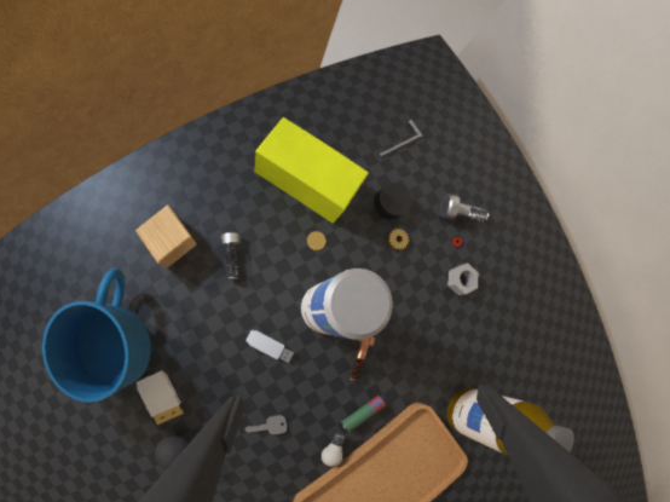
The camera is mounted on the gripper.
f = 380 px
The bulb near 334,451 sits 358 mm from the camera.
The actual distance between the key near 271,425 and the can near 348,305 is close to 187 mm.
Straight-line distance, the point at 348,94 to the bolt near 362,356: 319 mm.
The battery near 363,414 sits 377 mm from the camera.
The camera is separated from the bolt near 362,356 by 387 mm.
In this image, the depth of the USB stick near 269,346 is roughly 373 mm.
As for the can near 348,305 and the key near 271,425, the farther away is the key.
